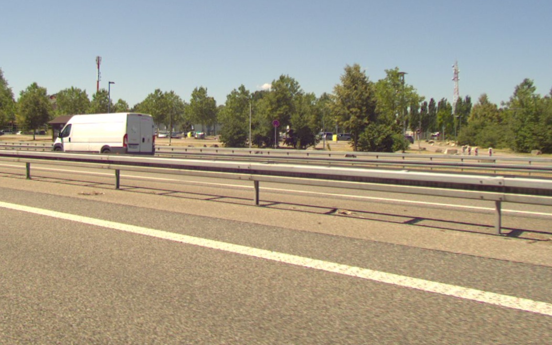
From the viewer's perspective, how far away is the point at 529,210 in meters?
10.6

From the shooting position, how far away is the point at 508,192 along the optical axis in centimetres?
733

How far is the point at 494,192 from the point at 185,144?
717 inches

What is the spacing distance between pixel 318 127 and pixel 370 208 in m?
39.3

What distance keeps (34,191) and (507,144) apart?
52.7 metres

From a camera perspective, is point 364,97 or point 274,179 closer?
point 274,179

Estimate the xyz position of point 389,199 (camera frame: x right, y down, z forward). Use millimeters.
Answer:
(2366, 539, 11801)

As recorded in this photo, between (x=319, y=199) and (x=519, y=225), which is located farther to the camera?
(x=319, y=199)

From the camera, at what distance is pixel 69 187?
12.3m

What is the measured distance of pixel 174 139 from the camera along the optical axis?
23.5 metres

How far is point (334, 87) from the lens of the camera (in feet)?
157

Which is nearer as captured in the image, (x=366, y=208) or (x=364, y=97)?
(x=366, y=208)

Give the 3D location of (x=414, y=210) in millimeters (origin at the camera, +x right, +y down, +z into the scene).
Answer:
(2401, 622, 9865)

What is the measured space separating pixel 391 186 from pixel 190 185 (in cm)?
682

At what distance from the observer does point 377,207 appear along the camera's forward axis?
9910 millimetres

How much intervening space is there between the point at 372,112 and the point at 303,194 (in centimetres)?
3631

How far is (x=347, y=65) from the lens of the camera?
156ft

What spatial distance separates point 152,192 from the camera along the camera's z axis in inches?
453

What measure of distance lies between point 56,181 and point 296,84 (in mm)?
66923

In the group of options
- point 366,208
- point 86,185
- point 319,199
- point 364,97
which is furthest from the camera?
point 364,97

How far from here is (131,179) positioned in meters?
15.2

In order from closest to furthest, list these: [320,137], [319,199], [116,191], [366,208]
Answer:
[366,208] < [319,199] < [116,191] < [320,137]

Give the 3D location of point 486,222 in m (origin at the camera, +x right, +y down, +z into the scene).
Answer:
(3.13, 0.70, 8.68)
